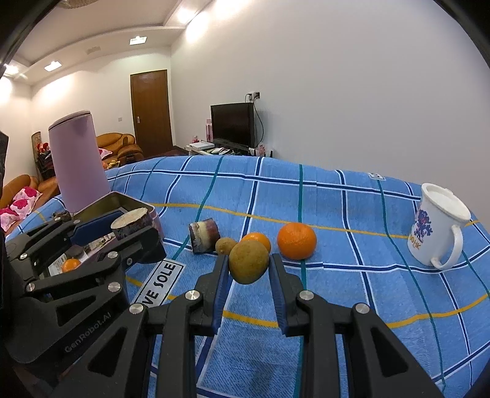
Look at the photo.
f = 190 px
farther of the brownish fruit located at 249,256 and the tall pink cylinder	tall pink cylinder
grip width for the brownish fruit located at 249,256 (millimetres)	24
